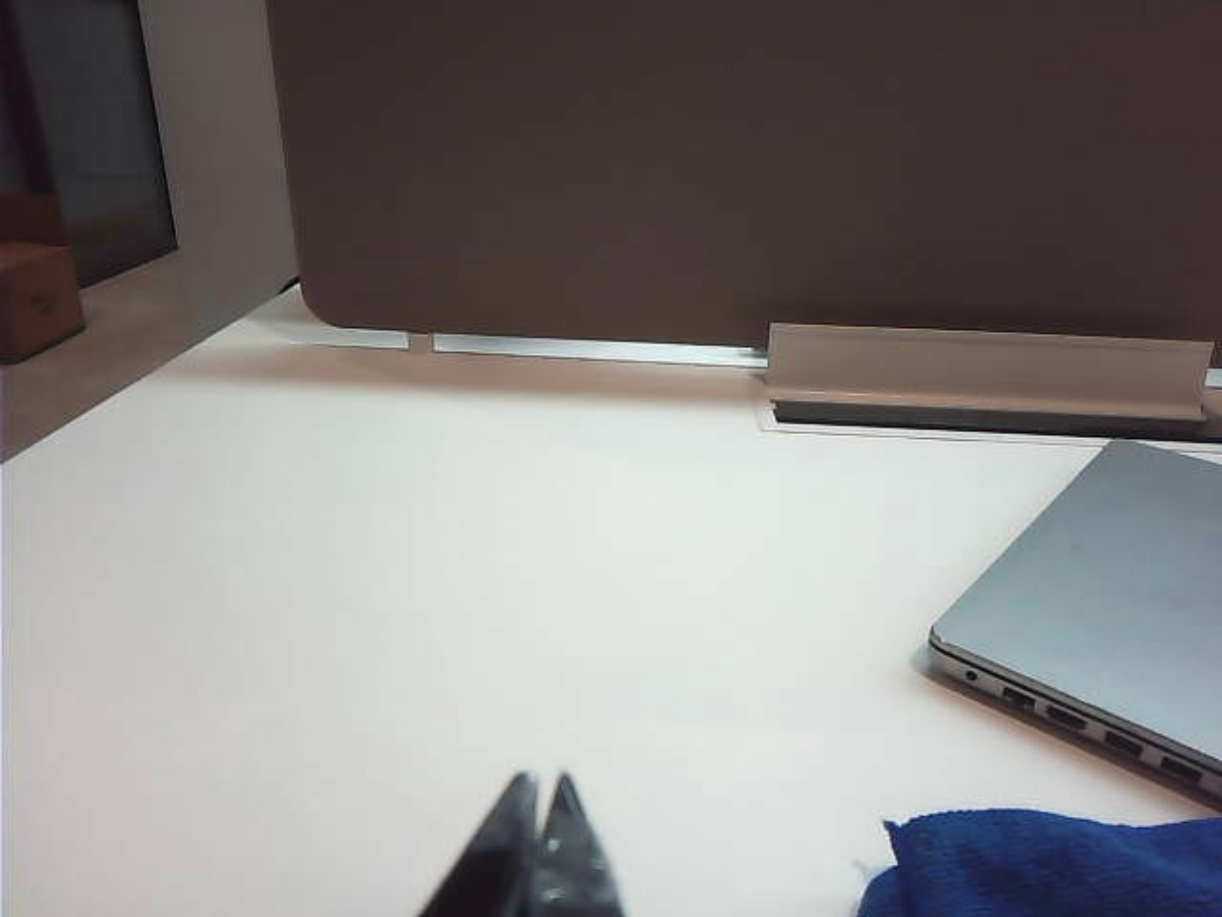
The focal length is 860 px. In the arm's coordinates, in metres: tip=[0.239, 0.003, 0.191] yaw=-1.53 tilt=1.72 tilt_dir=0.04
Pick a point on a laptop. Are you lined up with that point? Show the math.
Laptop: at (1089, 629)
Where the gripper would land if lowered straight down: below the picture
Error right in the picture ≈ 0.222 m
Error up in the picture ≈ 0.274 m
Picture right, in the arm's axes = (cos(yaw), sin(yaw)) = (cos(-1.53), sin(-1.53)) = (0.041, -0.999)
Picture up, in the arm's axes = (-sin(yaw), cos(yaw)) = (0.999, 0.041)
Move = error right * picture right + error up * picture up = 0.222 * (0.041, -0.999) + 0.274 * (0.999, 0.041) = (0.283, -0.211) m
Goal = tip + move = (0.239, 0.003) + (0.283, -0.211) = (0.522, -0.208) m
Distance to move = sqrt(0.283^2 + (-0.211)^2) = 0.353 m
Lined up (within 0.02 m)? 0.353 >= 0.02, so no
